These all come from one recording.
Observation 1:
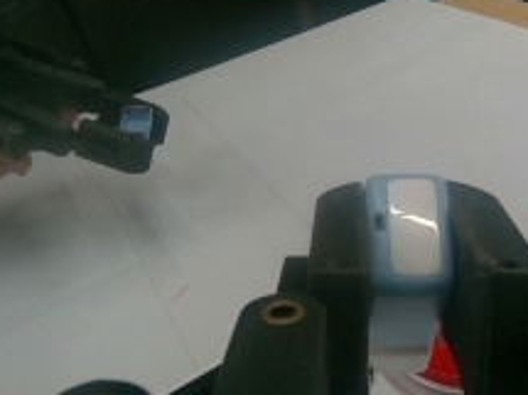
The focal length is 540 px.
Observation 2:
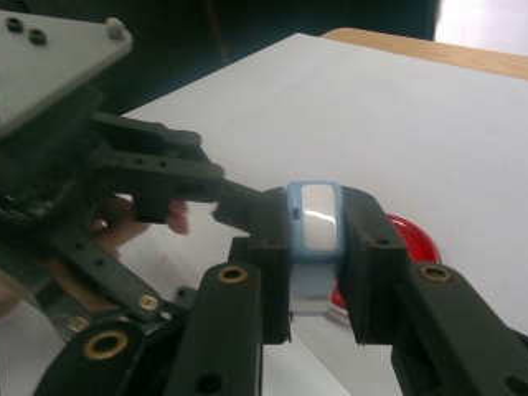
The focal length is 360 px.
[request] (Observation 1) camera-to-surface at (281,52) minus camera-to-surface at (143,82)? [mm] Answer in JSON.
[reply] {"estimate_mm": -673}
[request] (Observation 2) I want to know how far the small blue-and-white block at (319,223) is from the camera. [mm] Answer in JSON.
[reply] {"estimate_mm": 89}
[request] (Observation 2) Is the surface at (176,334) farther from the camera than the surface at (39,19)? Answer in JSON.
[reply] {"estimate": false}
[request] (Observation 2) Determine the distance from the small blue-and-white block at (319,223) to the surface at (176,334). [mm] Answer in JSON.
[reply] {"estimate_mm": 42}
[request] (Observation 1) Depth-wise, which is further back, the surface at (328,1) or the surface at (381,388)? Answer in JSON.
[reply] {"estimate": "surface at (328,1)"}
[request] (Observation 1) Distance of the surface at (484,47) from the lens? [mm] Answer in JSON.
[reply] {"estimate_mm": 450}
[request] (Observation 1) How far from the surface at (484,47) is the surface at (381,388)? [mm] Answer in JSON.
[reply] {"estimate_mm": 346}
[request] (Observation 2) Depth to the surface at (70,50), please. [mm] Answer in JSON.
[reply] {"estimate_mm": 116}
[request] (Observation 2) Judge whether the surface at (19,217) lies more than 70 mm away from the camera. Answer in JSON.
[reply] {"estimate": true}
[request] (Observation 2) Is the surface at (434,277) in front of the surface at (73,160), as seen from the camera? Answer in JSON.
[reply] {"estimate": true}
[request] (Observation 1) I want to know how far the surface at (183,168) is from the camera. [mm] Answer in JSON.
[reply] {"estimate_mm": 410}
